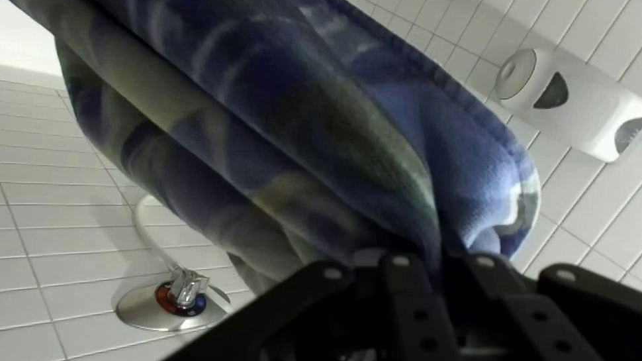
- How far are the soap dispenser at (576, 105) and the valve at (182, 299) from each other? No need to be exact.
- Around 799 millimeters
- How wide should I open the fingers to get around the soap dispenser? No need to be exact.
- Around 142 millimeters
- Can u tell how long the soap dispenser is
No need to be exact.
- Around 281 millimeters
